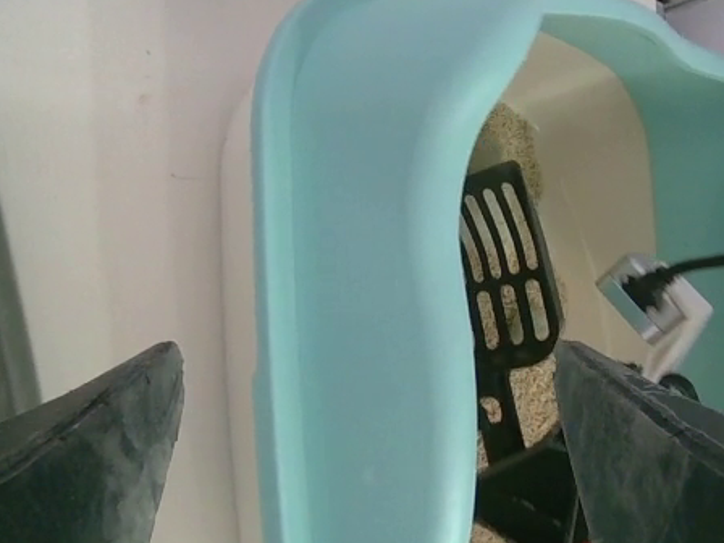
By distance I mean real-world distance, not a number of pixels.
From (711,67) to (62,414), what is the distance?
0.36 metres

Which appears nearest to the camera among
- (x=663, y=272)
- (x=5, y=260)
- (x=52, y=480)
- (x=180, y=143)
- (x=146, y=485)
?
(x=52, y=480)

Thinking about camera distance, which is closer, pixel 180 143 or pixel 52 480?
pixel 52 480

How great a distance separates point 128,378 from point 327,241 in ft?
0.41

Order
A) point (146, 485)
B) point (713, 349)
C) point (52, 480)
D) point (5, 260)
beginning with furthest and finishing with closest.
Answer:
point (713, 349) → point (5, 260) → point (146, 485) → point (52, 480)

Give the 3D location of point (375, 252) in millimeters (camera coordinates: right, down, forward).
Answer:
(5, -6, 224)

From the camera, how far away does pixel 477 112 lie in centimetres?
21.1

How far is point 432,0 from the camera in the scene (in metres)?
0.23

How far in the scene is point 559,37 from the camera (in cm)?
36.3

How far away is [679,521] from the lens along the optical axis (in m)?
0.09

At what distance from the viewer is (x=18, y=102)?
0.27 meters

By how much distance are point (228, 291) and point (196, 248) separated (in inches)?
1.21

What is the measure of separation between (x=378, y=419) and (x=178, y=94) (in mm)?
196

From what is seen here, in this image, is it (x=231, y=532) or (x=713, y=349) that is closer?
(x=231, y=532)

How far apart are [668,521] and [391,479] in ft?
0.47

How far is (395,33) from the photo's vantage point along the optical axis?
234 mm

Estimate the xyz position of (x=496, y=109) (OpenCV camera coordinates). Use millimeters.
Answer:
(96, -116, 448)

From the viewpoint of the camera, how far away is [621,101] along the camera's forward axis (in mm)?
426

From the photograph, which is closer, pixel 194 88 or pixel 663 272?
pixel 663 272

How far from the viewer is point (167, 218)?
31.2cm

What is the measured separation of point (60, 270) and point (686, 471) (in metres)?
0.27

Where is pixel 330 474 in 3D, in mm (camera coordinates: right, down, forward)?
(-12, 77, 239)

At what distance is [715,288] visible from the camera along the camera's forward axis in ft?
1.30
